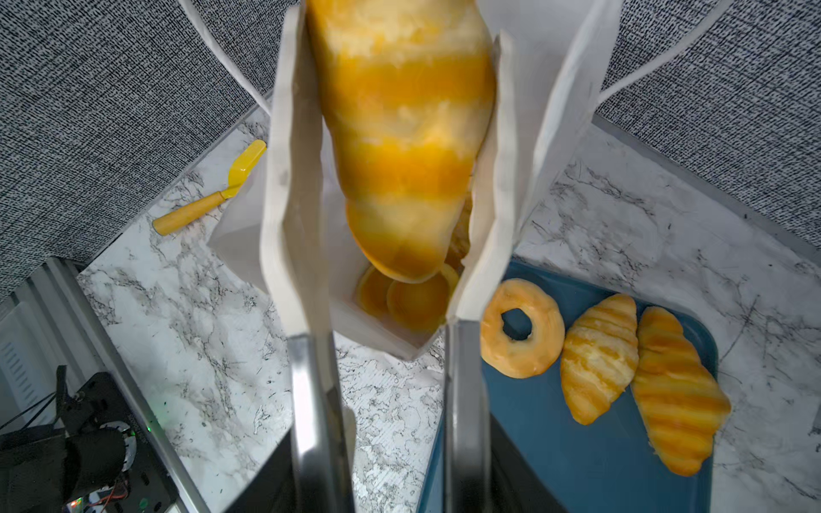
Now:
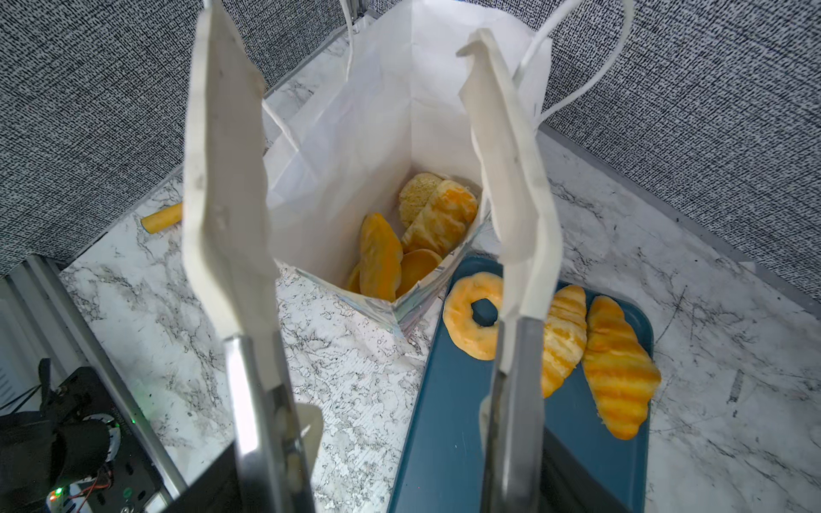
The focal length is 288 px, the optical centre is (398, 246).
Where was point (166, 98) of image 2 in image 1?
[175, 93]
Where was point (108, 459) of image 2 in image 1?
[124, 469]
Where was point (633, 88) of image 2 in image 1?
[700, 61]
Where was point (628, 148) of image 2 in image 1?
[687, 134]
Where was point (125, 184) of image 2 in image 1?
[138, 183]
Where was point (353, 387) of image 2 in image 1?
[371, 402]
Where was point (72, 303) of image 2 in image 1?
[90, 306]
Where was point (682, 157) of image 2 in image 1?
[758, 142]
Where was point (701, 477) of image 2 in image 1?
out of view
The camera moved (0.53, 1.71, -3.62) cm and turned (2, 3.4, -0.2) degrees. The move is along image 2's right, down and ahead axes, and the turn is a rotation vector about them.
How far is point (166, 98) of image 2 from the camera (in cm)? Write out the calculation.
Match in image 1: (175, 93)
Lens distortion: small, but non-square pixels can throw off triangulation
Depth by eye ≈ 48.8 cm
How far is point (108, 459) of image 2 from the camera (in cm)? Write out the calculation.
Match in image 1: (124, 469)
Lens distortion: small, but non-square pixels can throw off triangulation
Depth by eye ≈ 36.1 cm
